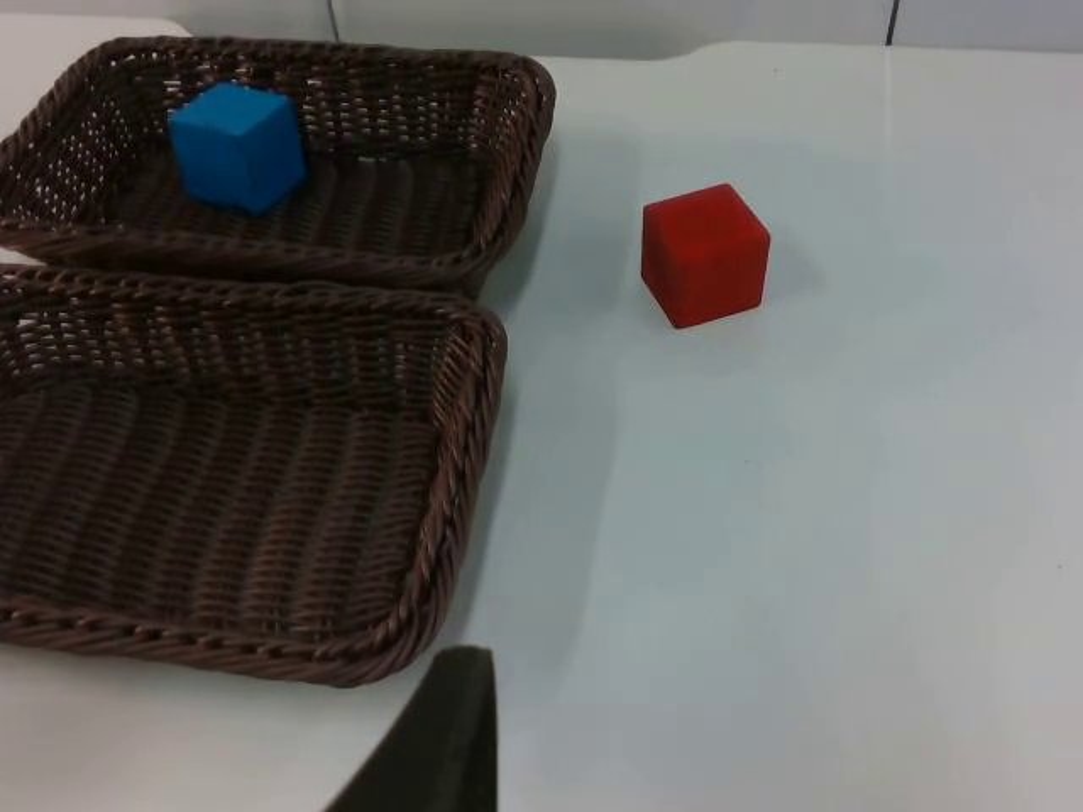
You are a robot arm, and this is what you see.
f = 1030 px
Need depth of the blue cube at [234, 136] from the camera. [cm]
About 55.7 centimetres
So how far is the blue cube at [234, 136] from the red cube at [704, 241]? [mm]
About 257 millimetres
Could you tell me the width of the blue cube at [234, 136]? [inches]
About 2.7 inches
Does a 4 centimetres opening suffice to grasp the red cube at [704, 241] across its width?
No
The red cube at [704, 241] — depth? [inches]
About 20.2 inches
